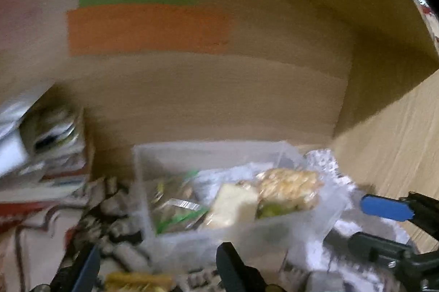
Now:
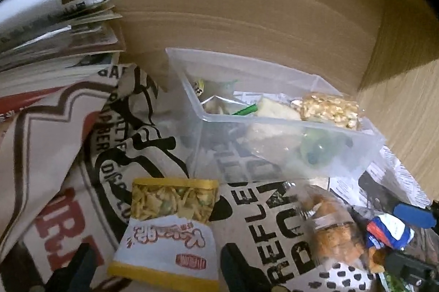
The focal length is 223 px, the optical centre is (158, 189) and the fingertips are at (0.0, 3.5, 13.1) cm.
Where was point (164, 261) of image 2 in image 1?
out of view
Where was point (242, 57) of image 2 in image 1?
[206, 142]
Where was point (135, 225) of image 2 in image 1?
out of view
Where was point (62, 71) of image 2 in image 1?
[44, 189]
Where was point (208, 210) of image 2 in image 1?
out of view
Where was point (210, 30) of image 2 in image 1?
[175, 117]
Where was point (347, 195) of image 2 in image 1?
[306, 261]
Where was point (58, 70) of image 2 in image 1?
[40, 188]
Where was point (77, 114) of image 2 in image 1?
[59, 231]
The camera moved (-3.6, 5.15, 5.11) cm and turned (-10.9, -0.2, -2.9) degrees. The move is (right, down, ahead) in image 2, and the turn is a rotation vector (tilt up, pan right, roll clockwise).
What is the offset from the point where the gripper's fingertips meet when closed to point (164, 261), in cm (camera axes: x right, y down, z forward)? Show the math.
Match in image 1: out of view, so can't triangulate
Depth ≈ 12.6 cm
Right of the camera = (x − centre x) × depth ÷ focal length = (164 − 158) × 12.6 ÷ 223 = 0.3 cm
Down from the camera = (y − centre y) × depth ÷ focal length = (261 − 189) × 12.6 ÷ 223 = 4.1 cm
From the fingertips = (right, down, depth) − fingertips = (0.3, 4.1, 12.6) − (0.0, 3.5, 13.1) = (0.3, 0.6, -0.5) cm
Between the fingers? yes
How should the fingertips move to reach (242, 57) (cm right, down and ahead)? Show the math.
Match in image 1: (206, 142)
Lens distortion: too large to triangulate
Depth ≈ 23.6 cm
Right of the camera ≈ 10.9 cm
Down from the camera ≈ -17.0 cm
From the fingertips = (right, down, depth) − fingertips = (10.9, -17.0, 23.6) − (0.0, 3.5, 13.1) = (10.9, -20.5, 10.5) cm
Between the fingers? no
